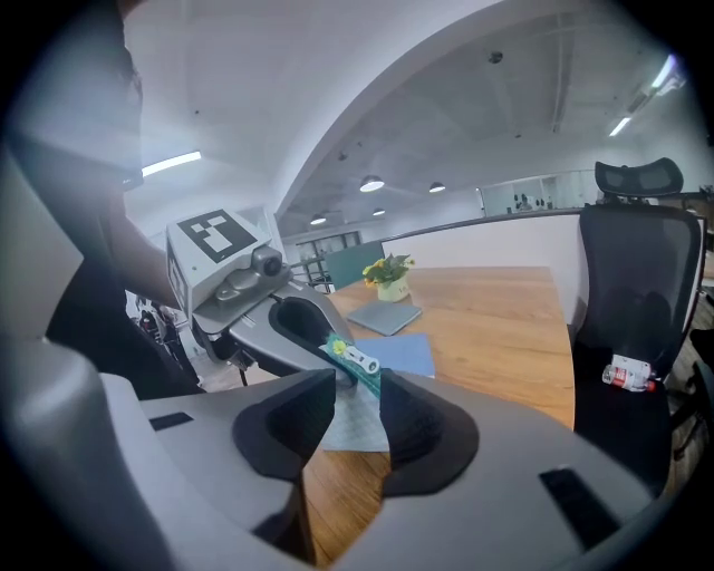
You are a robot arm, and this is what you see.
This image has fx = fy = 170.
Relative to the camera, the spot at 319,160 sits at a depth of 5.8 ft.
Relative to the camera, the spot at 374,210 sits at a depth of 16.5 ft.
Relative to the camera, the spot at 253,211 sits at a depth of 9.2 ft.
Relative to the camera, the spot at 414,284 sits at a depth of 2.5 ft.
Relative to the camera, the spot at 295,328 sits at a depth of 0.5 ft.
Relative to the camera, the spot at 322,186 sits at a depth of 13.0 ft.
The spot at 329,344 lies at roughly 0.4 ft from the camera.
The Euclidean distance from the spot at 374,210 to the spot at 414,284 measures 16.0 ft.
